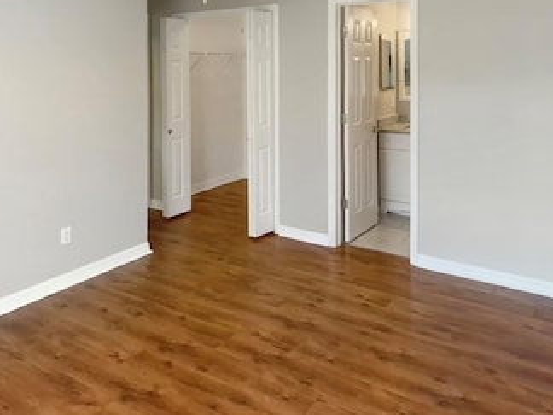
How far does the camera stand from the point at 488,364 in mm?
2876

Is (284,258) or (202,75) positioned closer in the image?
(284,258)

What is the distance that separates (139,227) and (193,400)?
2.08 m

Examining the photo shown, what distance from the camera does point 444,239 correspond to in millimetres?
4014

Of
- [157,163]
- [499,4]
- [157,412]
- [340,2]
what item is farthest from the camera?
[157,163]

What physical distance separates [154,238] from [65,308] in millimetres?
1455

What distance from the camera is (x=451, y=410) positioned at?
250cm

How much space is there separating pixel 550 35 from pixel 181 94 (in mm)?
3459

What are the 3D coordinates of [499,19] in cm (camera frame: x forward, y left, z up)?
(345, -152, 129)

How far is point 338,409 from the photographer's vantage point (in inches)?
99.0

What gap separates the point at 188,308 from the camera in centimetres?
353

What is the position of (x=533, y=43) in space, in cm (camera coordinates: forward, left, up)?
(336, -170, 109)

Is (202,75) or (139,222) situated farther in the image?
(202,75)

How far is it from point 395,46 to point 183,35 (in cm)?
231

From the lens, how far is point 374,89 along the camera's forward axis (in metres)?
4.98

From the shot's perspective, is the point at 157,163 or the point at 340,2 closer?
the point at 340,2

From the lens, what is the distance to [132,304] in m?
3.57

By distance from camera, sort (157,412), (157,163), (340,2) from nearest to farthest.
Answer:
(157,412)
(340,2)
(157,163)

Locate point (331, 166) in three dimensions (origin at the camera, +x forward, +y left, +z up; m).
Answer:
(4.46, -0.47, 0.37)

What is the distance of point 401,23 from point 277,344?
4067 mm

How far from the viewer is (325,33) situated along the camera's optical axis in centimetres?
421

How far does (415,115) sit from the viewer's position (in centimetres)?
391

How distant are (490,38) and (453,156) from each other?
34.3 inches
